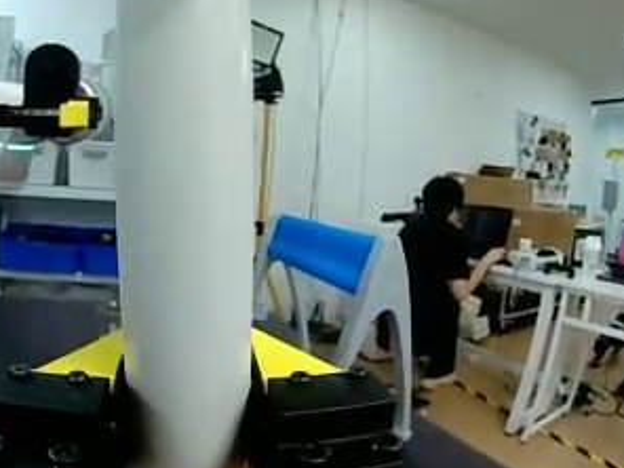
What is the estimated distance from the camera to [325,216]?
10.405ft

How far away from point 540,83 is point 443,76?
5.590 feet

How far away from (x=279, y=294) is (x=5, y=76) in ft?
7.103

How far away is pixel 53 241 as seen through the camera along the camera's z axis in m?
2.027

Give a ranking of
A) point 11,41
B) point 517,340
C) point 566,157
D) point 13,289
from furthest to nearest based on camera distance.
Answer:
point 566,157 → point 517,340 → point 13,289 → point 11,41

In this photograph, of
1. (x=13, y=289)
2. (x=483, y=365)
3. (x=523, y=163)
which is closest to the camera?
(x=13, y=289)

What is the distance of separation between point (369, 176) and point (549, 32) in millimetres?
2557

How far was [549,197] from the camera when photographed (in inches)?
178.71

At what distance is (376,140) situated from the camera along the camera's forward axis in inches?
130.56

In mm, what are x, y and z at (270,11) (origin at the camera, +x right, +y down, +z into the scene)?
(-226, -1517, 2788)

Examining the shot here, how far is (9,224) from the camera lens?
2.160 metres

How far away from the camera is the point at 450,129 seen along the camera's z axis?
3696 millimetres

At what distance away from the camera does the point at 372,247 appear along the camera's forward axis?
0.486 m

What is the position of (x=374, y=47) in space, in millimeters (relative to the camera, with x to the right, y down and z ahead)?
(537, -1402, 3225)

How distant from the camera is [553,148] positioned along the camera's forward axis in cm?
452.4

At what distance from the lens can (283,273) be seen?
3041 mm

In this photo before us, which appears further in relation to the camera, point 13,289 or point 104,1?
point 104,1

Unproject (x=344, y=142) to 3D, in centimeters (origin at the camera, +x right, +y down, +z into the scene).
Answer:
(24.7, -65.0, 317.7)

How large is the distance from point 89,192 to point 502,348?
2.889m

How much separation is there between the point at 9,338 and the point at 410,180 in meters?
3.224

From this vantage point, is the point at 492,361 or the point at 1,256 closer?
the point at 1,256

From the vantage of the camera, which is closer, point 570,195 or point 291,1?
point 291,1

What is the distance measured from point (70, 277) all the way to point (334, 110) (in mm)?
2091
